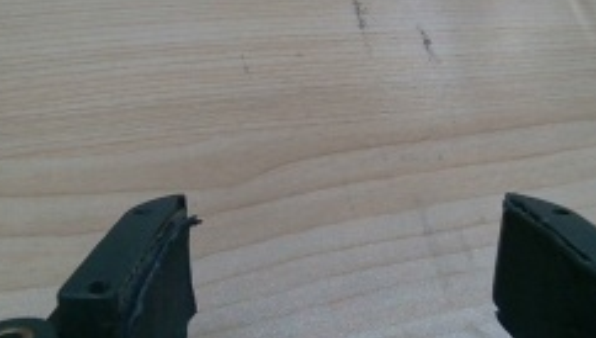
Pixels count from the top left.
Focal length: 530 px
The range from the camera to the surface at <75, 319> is 0.065 metres.
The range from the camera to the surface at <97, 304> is 0.065 metres.
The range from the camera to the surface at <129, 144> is 0.149 metres.
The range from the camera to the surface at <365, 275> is 0.130 metres.
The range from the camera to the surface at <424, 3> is 0.194 metres.
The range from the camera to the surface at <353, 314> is 0.123 metres.
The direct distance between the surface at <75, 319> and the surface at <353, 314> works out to 0.073 metres.
